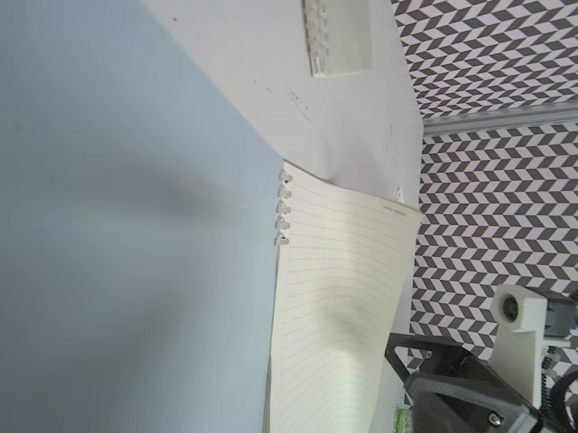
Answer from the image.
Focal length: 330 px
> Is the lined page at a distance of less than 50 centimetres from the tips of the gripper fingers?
Yes
